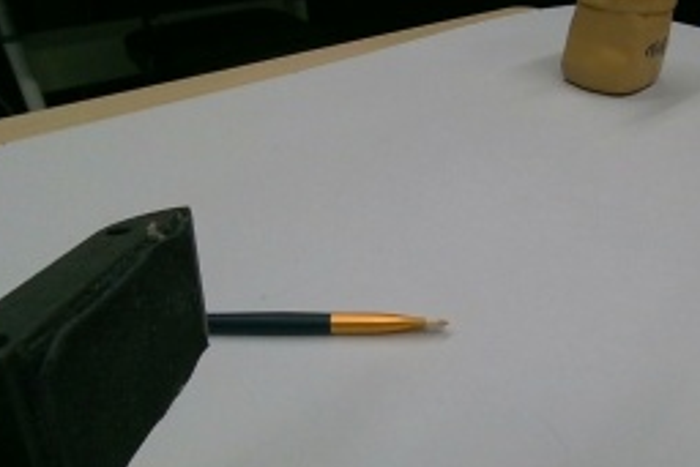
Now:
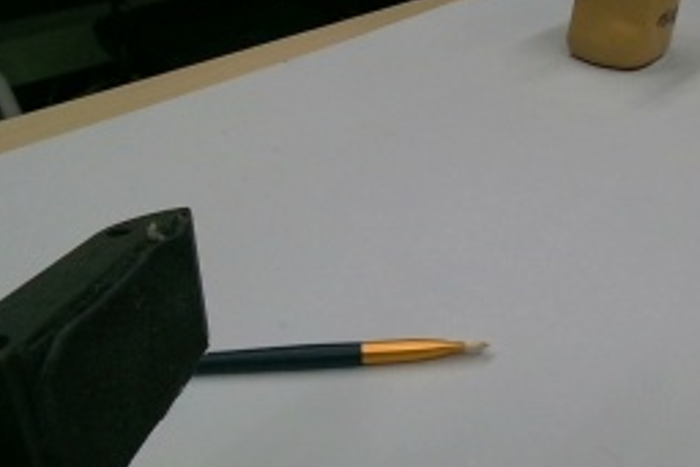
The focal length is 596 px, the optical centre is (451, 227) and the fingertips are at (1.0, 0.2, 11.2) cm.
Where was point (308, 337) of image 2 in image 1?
[282, 306]
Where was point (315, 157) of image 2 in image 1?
[311, 156]
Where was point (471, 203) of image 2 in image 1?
[452, 203]
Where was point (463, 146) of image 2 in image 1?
[451, 153]
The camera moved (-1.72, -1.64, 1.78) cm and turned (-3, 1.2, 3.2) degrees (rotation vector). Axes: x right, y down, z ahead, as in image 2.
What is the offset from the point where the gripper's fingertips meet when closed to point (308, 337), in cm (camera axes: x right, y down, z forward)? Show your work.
Same point in image 1: (282, 306)
Lens distortion: small
Corrected for the turn = (282, 306) rotated by (3, -1.2, -3.2) degrees = (273, 284)
Shift in y = 284 - 337 = -53 px
Pixels from centre = 284 - 227 = 57 px
Depth = (focal length * move down - pixels from centre * move ahead) / shift = (596 * (-1.64) - 57 * 1.78) / (-53) = (-977.44 - 101.46) / (-53) = -1078.9 / (-53) = 20.4 cm
Right of the camera = (x - centre x) * depth / focal length = (308 - 451) * 20.4 / 596 = -4.9 cm
Down from the camera = (y - centre y) * depth / focal length = (337 - 227) * 20.4 / 596 = 3.8 cm
Offset = (right, down, depth) - fingertips = (-4.9, 3.8, 20.4) - (1.0, 0.2, 11.2) = (-5.9, 3.6, 9.2) cm
Between the fingers? no
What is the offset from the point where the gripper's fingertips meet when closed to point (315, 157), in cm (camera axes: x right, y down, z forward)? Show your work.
Same point in image 1: (311, 156)
Lens distortion: small
Corrected for the turn = (311, 156) rotated by (3, -1.2, -3.2) degrees = (292, 132)
Shift in y = 132 - 157 = -25 px
Pixels from centre = 132 - 227 = -95 px
Depth = (focal length * move down - pixels from centre * move ahead) / shift = (596 * (-1.64) - (-95) * 1.78) / (-25) = (-977.44 - (-169.1)) / (-25) = -808.34 / (-25) = 32.3 cm
Right of the camera = (x - centre x) * depth / focal length = (315 - 451) * 32.3 / 596 = -7.4 cm
Down from the camera = (y - centre y) * depth / focal length = (157 - 227) * 32.3 / 596 = -3.8 cm
Offset = (right, down, depth) - fingertips = (-7.4, -3.8, 32.3) - (1.0, 0.2, 11.2) = (-8.4, -4.0, 21.1) cm
Between the fingers? no
